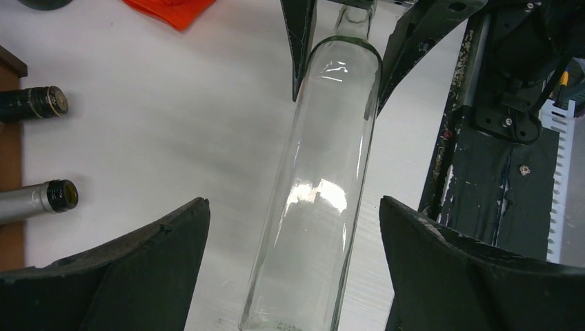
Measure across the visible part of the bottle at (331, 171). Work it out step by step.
Real span ≈ 5.1 cm
Edge pixels: (282, 159), (363, 179)
Span in the image = √((363 − 282)² + (179 − 159)²) = 83 px
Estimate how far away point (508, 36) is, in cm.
32.9
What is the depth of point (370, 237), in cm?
29.4
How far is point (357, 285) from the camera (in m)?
0.281
